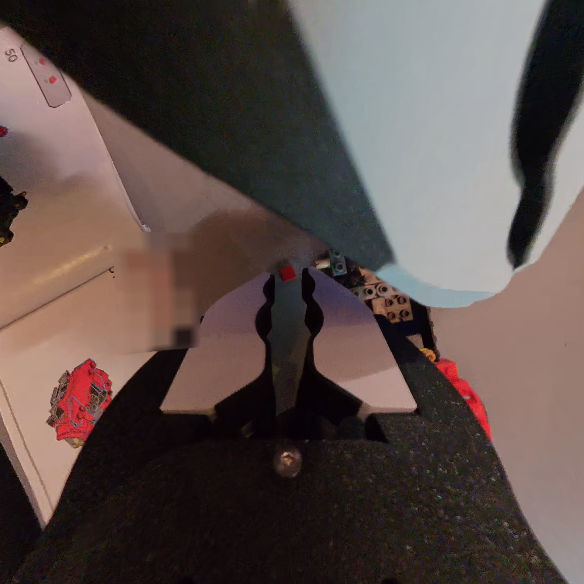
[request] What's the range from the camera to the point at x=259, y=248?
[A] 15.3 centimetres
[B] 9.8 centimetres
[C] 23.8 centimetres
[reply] [A] 15.3 centimetres
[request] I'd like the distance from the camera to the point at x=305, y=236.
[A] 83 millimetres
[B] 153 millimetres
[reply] [B] 153 millimetres
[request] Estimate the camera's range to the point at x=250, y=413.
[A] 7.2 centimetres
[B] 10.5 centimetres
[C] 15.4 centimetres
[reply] [A] 7.2 centimetres
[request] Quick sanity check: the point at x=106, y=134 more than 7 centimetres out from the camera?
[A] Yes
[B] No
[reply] [A] Yes
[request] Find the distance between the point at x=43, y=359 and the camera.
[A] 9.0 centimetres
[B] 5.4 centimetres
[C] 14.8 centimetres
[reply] [C] 14.8 centimetres
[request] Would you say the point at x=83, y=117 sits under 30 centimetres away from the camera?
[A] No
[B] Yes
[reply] [B] Yes
